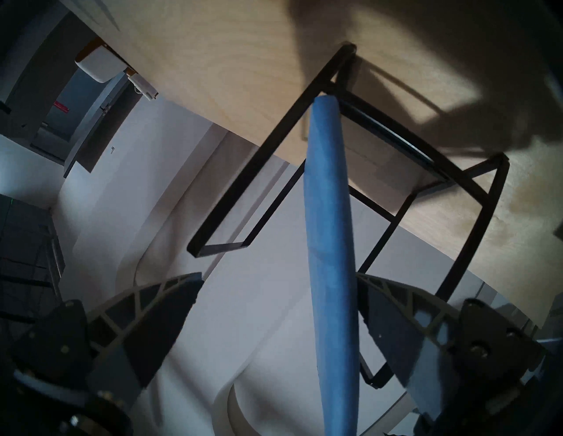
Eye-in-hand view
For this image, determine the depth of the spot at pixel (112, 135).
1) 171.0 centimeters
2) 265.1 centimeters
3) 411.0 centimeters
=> 2
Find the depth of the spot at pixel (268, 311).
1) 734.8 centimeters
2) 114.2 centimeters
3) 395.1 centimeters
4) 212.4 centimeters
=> 2
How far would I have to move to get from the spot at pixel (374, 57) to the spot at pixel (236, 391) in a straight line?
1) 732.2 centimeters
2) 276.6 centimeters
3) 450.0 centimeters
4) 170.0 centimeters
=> 4
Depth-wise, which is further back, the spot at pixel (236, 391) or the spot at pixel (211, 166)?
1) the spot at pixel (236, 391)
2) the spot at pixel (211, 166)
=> 2
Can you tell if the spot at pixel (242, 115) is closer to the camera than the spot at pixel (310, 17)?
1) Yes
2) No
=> 2
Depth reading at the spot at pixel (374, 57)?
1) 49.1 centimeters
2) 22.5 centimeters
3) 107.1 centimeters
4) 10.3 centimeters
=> 4
